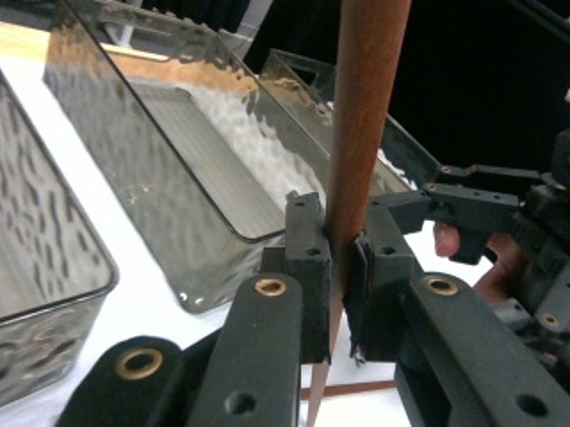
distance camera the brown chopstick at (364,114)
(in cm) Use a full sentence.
From where the picture was taken, the brown chopstick at (364,114) is about 6.7 centimeters away.

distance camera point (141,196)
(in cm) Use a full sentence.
From where the picture was taken, point (141,196) is about 26.0 centimeters away.

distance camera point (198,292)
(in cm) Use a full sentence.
From where the picture was taken, point (198,292) is about 23.9 centimeters away.

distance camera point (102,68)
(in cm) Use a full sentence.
From where the picture was taken, point (102,68) is about 26.6 centimeters away.

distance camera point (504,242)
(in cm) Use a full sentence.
From where the picture was taken, point (504,242) is about 21.9 centimeters away.

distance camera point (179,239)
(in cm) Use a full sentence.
From where the picture was taken, point (179,239) is about 24.1 centimeters away.

